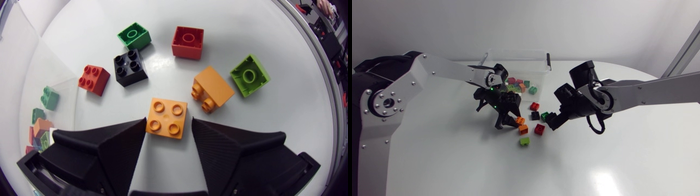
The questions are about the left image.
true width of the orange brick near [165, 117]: 0.032 metres
